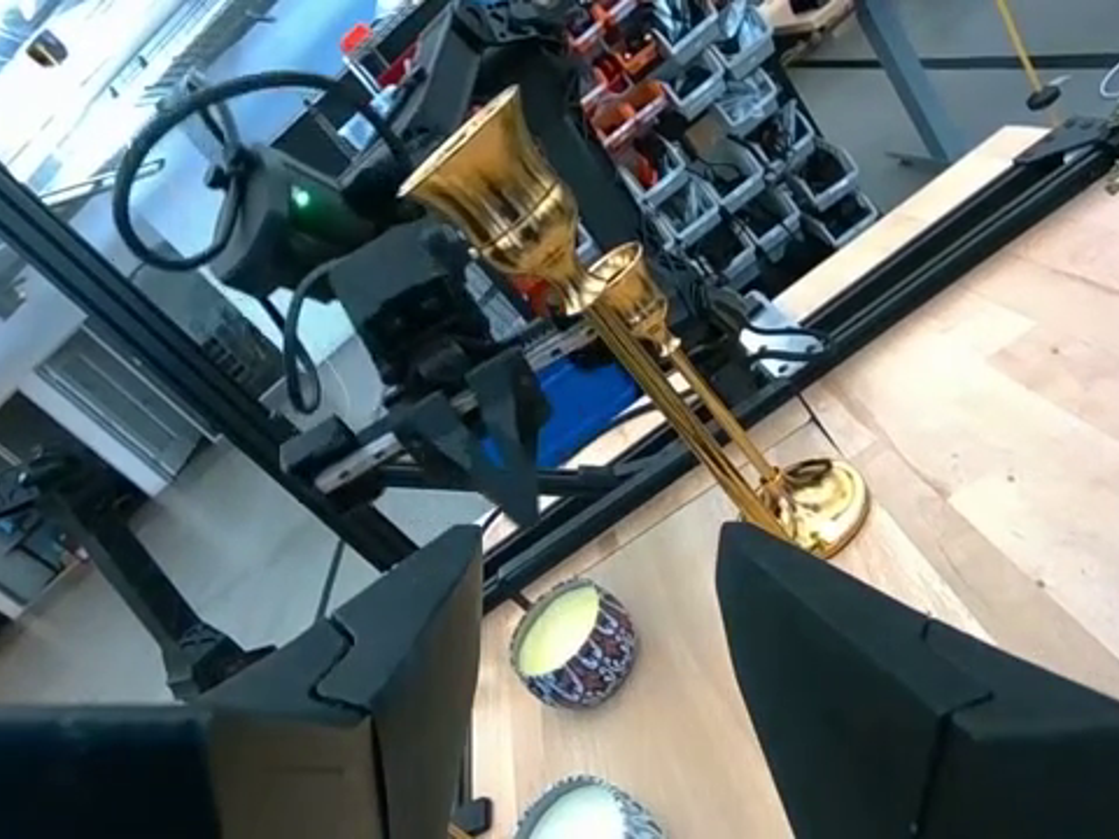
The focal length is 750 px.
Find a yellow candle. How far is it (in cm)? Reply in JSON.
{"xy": [560, 625], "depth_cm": 37.7}
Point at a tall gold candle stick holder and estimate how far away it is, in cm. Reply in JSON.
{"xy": [483, 182], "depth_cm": 15.1}
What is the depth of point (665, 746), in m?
0.319
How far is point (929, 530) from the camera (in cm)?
49.1
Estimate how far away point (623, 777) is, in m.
0.322
